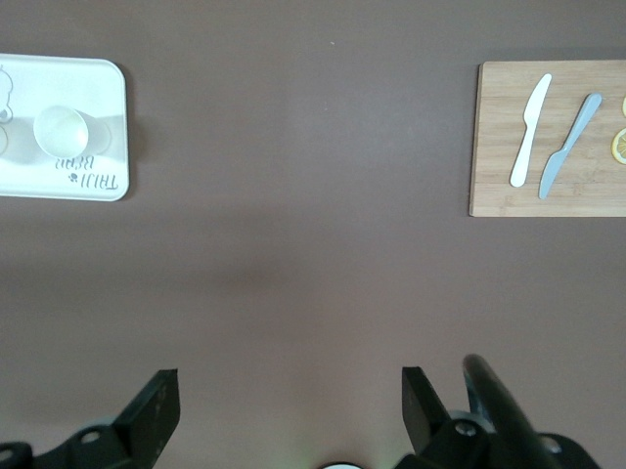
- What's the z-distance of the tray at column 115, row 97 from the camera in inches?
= 23.5
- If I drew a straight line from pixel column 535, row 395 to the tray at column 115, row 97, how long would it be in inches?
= 35.1
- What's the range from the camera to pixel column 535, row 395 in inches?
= 27.1
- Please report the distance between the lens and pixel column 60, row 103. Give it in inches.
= 23.7
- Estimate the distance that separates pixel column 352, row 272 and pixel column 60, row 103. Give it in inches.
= 21.7
